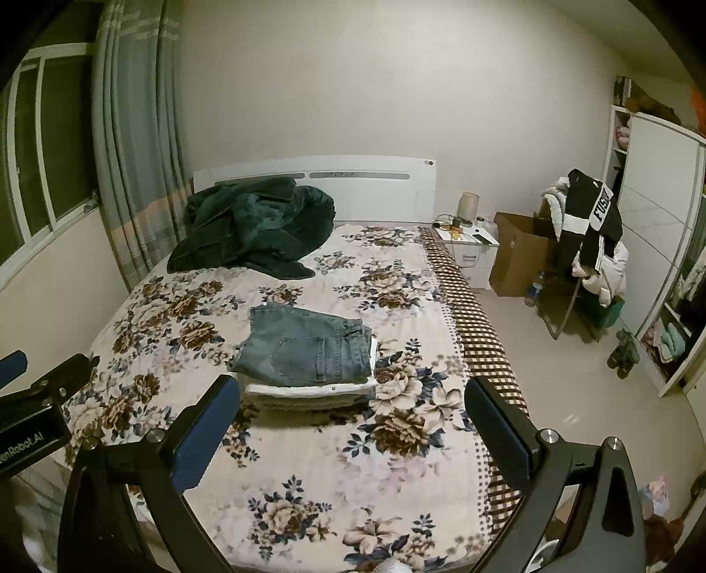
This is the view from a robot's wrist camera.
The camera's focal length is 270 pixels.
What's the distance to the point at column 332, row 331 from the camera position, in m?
0.68
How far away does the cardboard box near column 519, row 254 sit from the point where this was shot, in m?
1.70
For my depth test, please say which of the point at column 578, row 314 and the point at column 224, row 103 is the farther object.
point at column 578, row 314
